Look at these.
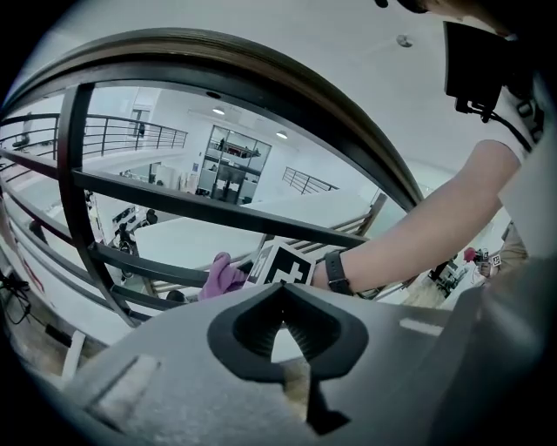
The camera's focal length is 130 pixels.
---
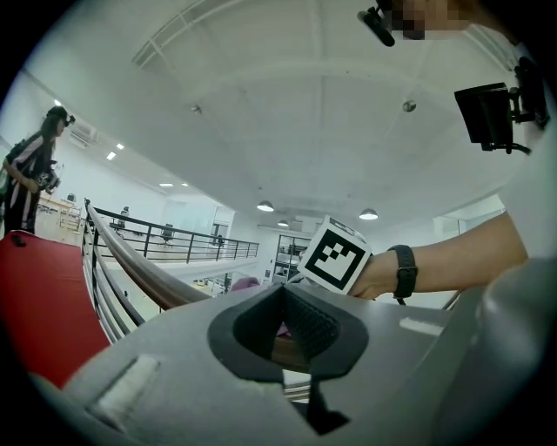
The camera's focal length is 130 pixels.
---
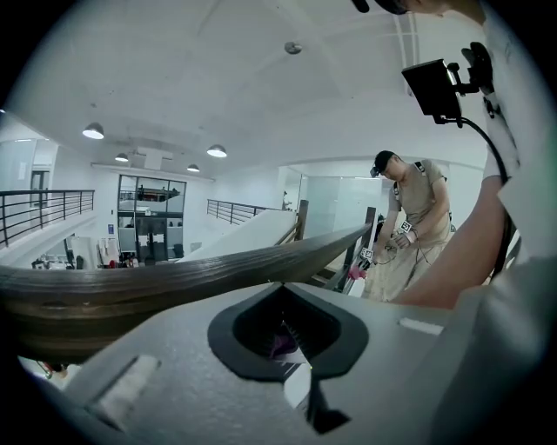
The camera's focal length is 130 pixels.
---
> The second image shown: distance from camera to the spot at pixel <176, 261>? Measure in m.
2.87 m
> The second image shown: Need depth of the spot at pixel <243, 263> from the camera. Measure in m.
5.85 m
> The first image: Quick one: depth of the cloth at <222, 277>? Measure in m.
0.24 m
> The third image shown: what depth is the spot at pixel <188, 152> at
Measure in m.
4.86 m
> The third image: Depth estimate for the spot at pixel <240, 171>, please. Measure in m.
4.75 m
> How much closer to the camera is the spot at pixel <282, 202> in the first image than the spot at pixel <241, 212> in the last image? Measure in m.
2.64 m
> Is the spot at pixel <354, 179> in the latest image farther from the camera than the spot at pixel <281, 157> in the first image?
Nope
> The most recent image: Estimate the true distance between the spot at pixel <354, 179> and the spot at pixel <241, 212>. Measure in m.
3.91 m
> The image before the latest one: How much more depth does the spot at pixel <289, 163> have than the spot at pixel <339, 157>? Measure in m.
0.64 m
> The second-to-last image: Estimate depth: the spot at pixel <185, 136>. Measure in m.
2.24 m
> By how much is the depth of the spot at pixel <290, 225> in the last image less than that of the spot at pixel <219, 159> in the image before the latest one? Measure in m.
0.77 m
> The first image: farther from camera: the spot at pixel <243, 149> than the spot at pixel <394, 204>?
Yep
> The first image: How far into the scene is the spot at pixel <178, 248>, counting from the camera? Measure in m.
1.75 m
